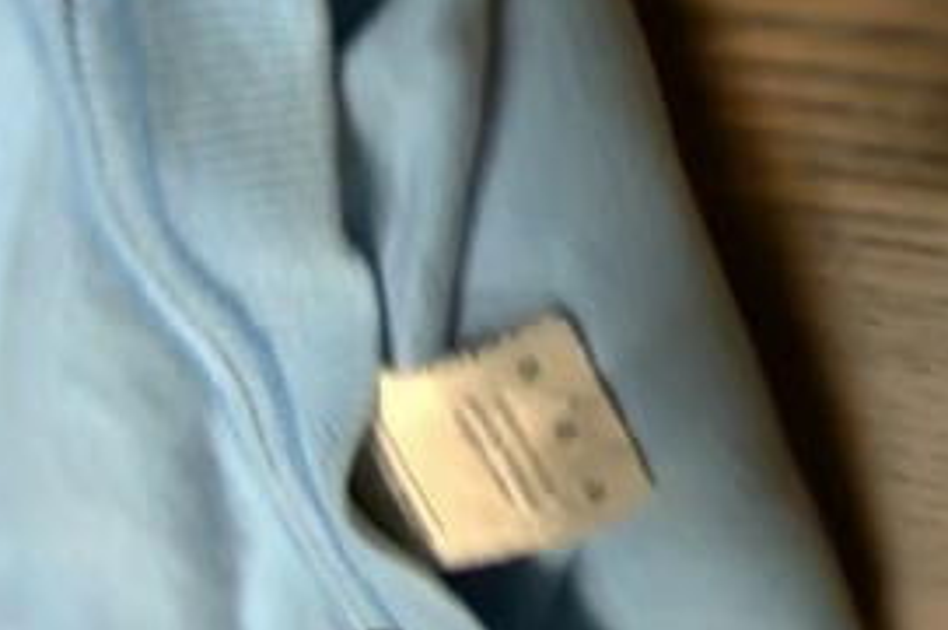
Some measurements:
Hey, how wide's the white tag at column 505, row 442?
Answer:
2.8 cm
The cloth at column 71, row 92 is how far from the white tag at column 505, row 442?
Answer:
6.0 cm
